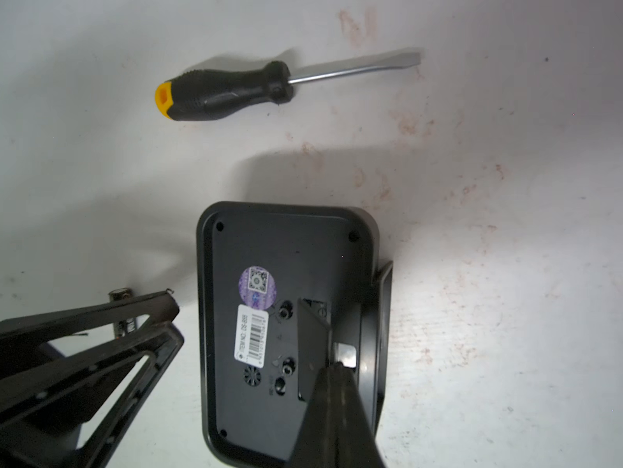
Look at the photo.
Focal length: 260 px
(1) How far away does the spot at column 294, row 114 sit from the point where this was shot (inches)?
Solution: ~6.5 inches
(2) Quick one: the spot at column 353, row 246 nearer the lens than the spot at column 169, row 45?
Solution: yes
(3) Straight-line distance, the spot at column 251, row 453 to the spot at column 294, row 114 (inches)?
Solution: ~7.6 inches
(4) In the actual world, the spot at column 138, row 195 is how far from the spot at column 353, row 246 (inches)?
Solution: ~7.1 inches
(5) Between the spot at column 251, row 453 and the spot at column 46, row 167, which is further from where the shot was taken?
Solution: the spot at column 46, row 167
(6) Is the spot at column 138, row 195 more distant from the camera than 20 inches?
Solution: no
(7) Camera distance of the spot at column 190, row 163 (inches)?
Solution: ~7.7 inches
